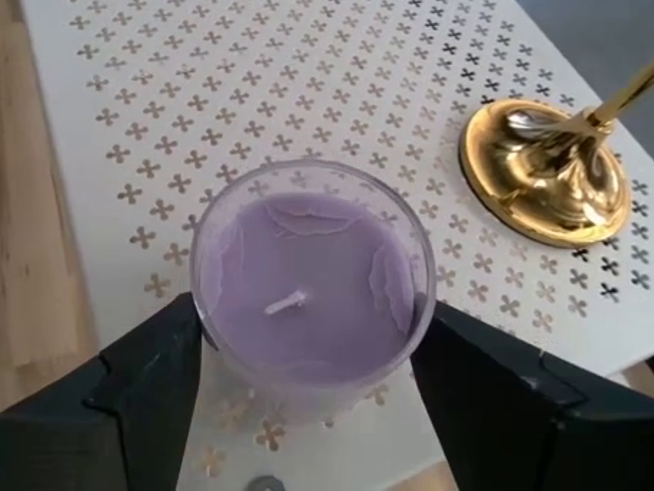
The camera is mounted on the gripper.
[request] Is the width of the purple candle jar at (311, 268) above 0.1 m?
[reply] No.
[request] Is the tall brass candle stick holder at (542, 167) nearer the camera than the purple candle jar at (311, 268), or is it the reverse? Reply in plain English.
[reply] Between the tall brass candle stick holder at (542, 167) and the purple candle jar at (311, 268), the one closer to the camera is the purple candle jar.
